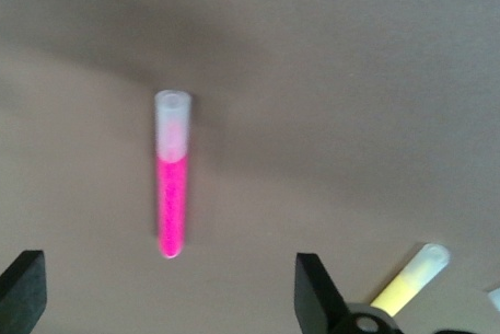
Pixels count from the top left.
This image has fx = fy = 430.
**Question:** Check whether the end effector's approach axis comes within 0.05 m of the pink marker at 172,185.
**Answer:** yes

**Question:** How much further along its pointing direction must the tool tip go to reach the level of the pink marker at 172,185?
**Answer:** 65 mm

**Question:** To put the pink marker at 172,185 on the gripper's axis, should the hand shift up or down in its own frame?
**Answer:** up

